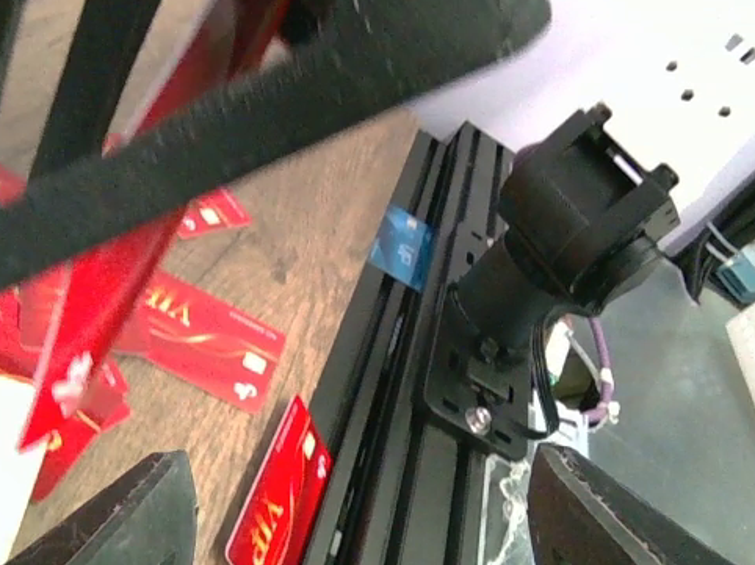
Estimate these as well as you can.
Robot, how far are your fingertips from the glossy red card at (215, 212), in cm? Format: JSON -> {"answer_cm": 29.2}
